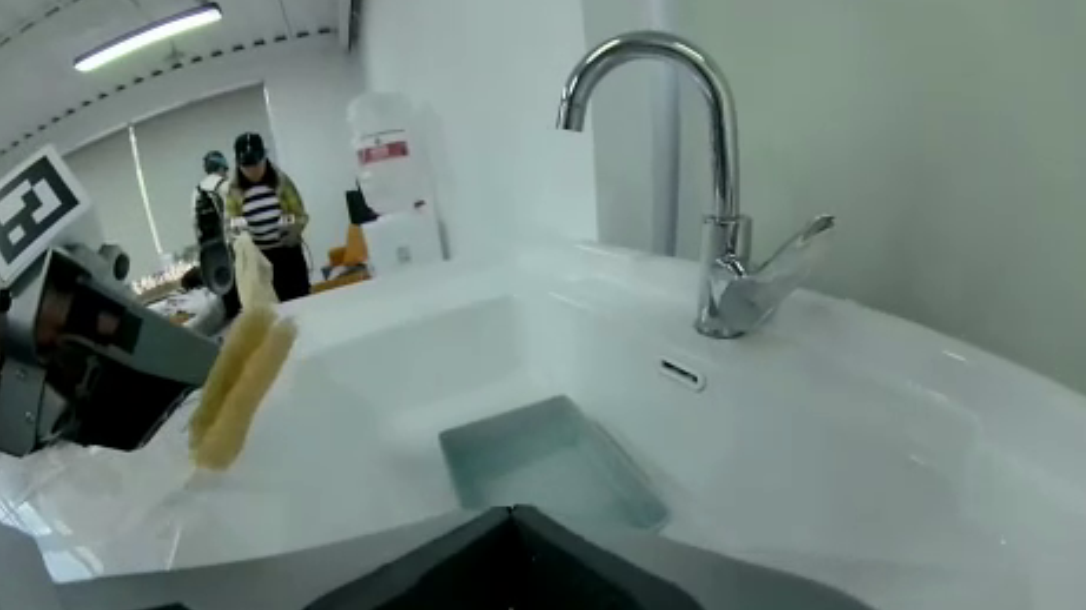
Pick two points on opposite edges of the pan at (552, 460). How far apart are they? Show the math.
Actual span ≈ 21.0 cm
Edge pixels: (440, 446), (642, 468)
Span in the image = √((642 − 440)² + (468 − 446)²) = 203 px
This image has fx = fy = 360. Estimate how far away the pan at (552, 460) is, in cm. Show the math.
Depth = focal length × actual span ÷ span in the image = 360 × 21.0 ÷ 203 = 37.2 cm
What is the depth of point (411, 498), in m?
0.347
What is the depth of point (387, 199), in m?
1.363
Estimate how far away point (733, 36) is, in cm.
35.7
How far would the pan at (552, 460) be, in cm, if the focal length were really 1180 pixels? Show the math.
Depth = focal length × actual span ÷ span in the image = 1180 × 21.0 ÷ 203 = 122.1 cm
